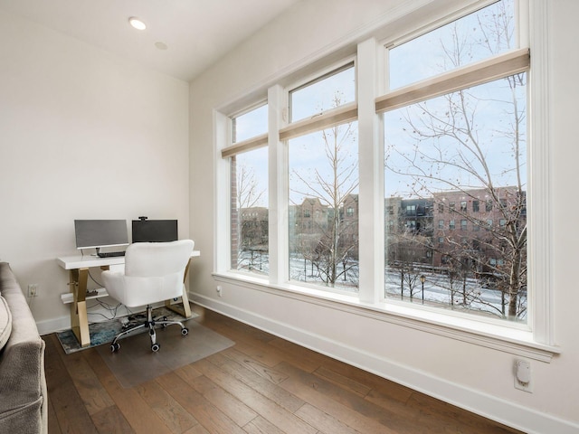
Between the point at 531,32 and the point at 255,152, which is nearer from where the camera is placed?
the point at 531,32

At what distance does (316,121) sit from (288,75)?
0.58 m

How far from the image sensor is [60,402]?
65.9 inches

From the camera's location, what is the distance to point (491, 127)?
170 cm

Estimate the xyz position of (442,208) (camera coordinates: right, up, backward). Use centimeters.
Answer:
(105, 6, -187)

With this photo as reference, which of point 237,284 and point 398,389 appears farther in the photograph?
point 237,284

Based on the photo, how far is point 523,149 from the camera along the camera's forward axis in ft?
5.25

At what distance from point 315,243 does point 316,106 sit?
1300 millimetres

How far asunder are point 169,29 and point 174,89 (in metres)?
1.02

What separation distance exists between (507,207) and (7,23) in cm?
445

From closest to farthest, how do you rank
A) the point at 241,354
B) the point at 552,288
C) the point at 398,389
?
1. the point at 552,288
2. the point at 398,389
3. the point at 241,354

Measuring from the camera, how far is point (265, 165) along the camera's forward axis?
310 cm

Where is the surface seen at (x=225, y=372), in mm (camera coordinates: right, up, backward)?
(-471, -1145, -2023)

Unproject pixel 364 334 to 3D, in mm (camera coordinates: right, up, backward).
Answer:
(561, -881, -2061)

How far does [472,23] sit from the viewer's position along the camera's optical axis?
70.0 inches

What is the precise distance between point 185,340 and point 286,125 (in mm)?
2300

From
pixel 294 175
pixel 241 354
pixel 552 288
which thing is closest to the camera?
pixel 552 288

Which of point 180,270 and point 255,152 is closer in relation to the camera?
point 180,270

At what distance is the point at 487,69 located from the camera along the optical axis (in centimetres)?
162

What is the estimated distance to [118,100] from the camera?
325 centimetres

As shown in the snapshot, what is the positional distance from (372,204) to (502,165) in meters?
0.81

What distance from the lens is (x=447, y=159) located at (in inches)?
73.2

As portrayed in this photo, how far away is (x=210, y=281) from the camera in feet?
11.5
